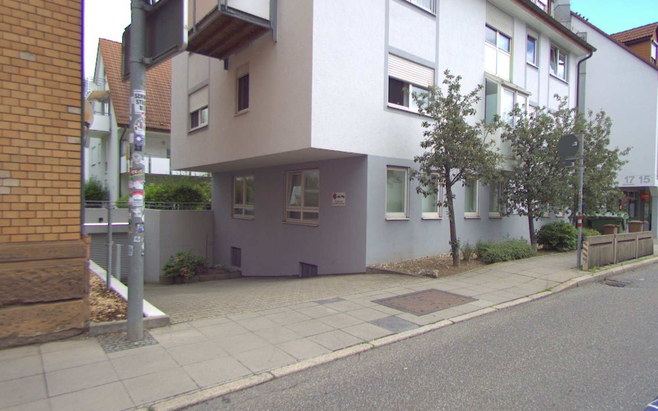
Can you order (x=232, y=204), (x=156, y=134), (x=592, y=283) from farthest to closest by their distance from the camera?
(x=156, y=134) → (x=232, y=204) → (x=592, y=283)

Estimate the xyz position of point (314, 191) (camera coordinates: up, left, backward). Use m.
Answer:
(0.43, 0.46, -12.55)

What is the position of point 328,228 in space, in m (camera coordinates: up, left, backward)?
(-0.61, 0.01, -11.25)

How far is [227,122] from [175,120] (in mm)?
5028

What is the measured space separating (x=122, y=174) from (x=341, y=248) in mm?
20153

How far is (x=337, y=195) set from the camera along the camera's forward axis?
11.0m

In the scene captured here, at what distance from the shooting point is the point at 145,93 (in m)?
4.41

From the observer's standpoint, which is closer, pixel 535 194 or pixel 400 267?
pixel 400 267

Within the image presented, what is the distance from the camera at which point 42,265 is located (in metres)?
4.21

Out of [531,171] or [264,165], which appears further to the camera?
[264,165]

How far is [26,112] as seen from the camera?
418 cm

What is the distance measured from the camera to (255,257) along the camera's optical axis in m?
14.6

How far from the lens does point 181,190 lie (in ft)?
57.9

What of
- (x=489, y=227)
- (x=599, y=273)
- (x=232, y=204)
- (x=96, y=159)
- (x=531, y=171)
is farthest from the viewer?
(x=96, y=159)

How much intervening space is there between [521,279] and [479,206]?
523cm

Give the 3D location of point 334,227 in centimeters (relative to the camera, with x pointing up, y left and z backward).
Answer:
(-57, -15, -1105)

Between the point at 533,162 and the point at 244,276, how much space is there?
10.7m

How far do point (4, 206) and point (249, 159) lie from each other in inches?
315

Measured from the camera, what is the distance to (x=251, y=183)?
15.9 m

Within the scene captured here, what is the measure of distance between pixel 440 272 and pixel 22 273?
754 centimetres

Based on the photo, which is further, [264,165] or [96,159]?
[96,159]

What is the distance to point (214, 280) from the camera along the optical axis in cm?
1393

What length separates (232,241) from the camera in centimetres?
1621
